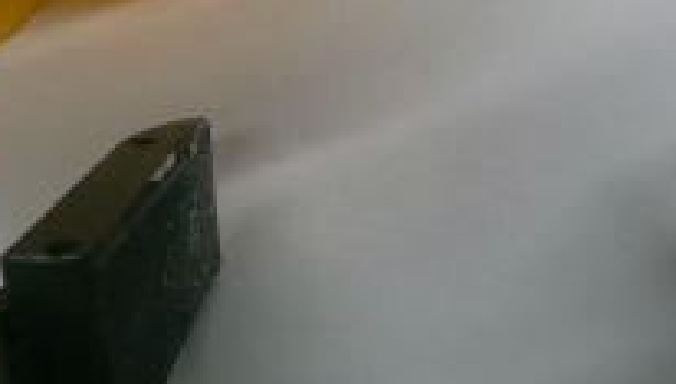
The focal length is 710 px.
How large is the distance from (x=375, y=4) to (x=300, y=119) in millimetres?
26

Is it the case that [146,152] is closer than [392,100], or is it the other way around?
[146,152]

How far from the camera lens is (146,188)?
7.5 centimetres

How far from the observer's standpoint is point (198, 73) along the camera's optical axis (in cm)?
12.0

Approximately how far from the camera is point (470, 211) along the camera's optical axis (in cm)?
10.7

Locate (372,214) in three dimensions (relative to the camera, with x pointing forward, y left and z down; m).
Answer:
(0.108, -0.005, 0.003)

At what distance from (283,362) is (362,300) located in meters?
0.014

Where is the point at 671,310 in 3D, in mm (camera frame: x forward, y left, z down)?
(99, -47, 17)

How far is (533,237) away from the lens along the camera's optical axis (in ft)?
0.345

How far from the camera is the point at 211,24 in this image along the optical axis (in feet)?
0.409

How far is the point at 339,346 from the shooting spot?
0.101m

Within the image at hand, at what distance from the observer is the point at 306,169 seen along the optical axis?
112mm

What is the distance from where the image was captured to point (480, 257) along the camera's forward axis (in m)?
0.104

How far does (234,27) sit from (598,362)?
0.079 metres

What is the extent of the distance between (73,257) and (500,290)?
61mm

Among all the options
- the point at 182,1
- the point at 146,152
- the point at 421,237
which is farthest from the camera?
the point at 182,1

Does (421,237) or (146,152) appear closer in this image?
(146,152)

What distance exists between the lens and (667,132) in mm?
111

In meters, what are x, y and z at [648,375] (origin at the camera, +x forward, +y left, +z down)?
(0.096, -0.042, 0.025)

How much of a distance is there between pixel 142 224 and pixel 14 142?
0.056 metres

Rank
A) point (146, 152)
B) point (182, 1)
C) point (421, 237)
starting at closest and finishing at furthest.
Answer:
point (146, 152)
point (421, 237)
point (182, 1)

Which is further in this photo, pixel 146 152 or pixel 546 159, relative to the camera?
pixel 546 159

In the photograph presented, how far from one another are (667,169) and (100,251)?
0.278 ft
